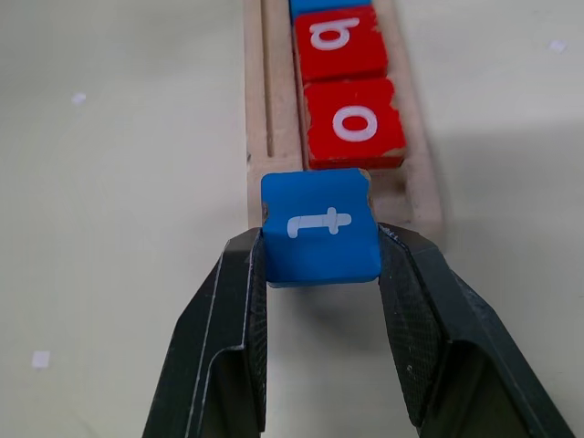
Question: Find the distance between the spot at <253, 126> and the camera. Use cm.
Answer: Around 12.9 cm.

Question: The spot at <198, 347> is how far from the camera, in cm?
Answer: Maybe 5.9 cm.

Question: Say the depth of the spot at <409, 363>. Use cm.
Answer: 7.1 cm, roughly.

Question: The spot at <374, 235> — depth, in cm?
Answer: 9.4 cm or so.

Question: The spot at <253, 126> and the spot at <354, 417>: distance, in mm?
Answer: Estimated: 96 mm.

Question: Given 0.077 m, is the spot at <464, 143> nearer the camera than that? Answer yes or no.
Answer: no

